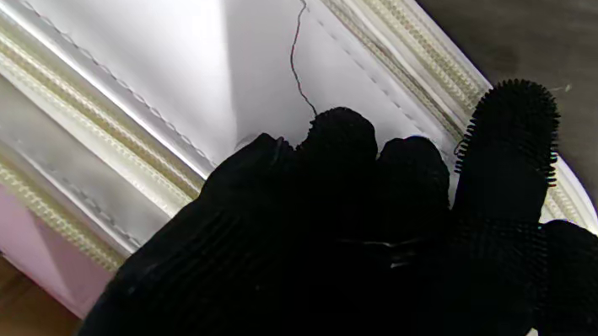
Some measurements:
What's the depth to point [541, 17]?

about 3.9 inches

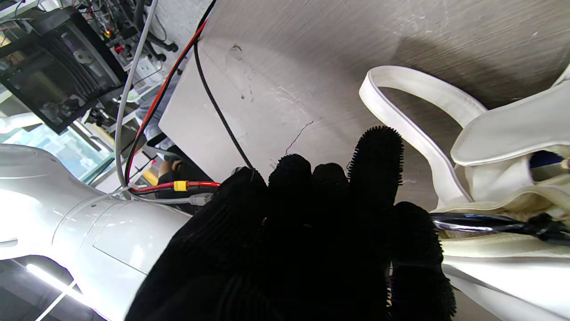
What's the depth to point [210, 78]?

about 15.6 inches

